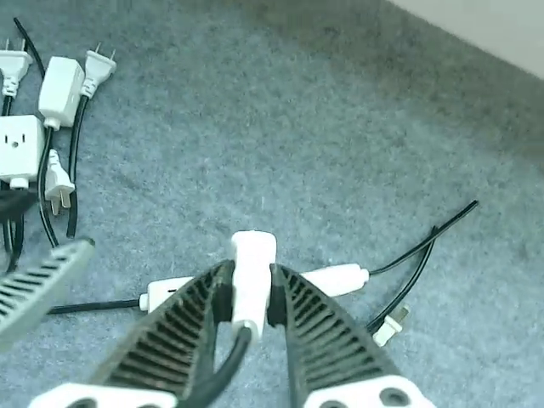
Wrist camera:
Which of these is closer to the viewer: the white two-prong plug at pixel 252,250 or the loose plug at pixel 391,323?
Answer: The white two-prong plug
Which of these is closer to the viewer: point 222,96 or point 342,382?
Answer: Point 342,382
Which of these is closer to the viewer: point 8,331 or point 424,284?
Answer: Point 8,331
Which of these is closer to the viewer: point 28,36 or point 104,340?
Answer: Point 104,340
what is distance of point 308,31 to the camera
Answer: 39.1 centimetres
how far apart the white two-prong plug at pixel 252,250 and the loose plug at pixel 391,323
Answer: 20.2 centimetres
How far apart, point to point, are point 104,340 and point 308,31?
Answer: 33.6 centimetres
